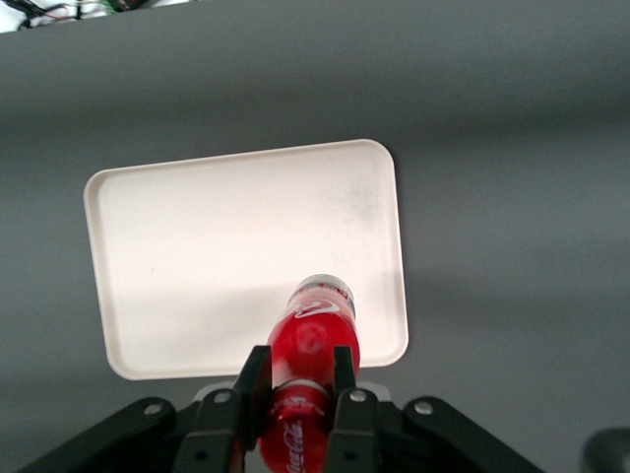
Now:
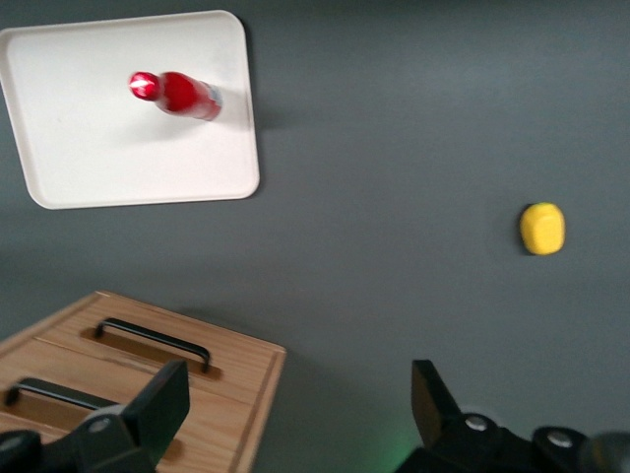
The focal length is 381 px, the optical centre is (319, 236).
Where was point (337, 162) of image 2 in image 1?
[509, 315]
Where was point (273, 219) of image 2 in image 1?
[423, 388]
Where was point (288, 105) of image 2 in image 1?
[446, 248]
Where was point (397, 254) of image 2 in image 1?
[593, 433]
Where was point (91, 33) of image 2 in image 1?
[200, 170]
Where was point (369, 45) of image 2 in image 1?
[550, 174]
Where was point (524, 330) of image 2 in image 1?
out of view
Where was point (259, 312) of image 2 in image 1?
out of view
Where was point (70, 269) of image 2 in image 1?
hidden
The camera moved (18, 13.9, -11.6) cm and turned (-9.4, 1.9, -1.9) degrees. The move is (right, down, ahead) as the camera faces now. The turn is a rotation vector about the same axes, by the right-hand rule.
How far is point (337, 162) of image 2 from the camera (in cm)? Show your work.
Same point in image 1: (509, 315)
Lens distortion: small
Corrected for the turn = (509, 315) rotated by (9.4, -1.9, 1.9) degrees = (488, 256)
Shift in x = 488 - 337 = 151 px
Pixels from centre = 488 - 319 = 169 px
Depth = (focal length × move right - pixels from centre × move ahead) / shift = (381 × 18 - 169 × (-11.6)) / 151 = (6858 - (-1960.4)) / 151 = 8818.4 / 151 = 58.4 cm
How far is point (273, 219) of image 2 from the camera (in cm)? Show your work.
Same point in image 1: (423, 388)
Lens distortion: small
Corrected for the turn = (423, 388) rotated by (9.4, -1.9, 1.9) degrees = (401, 321)
Shift in x = 401 - 273 = 128 px
Pixels from centre = 401 - 319 = 82 px
Depth = (focal length × move right - pixels from centre × move ahead) / shift = (381 × 18 - 82 × (-11.6)) / 128 = (6858 - (-951.2)) / 128 = 7809.2 / 128 = 61.0 cm
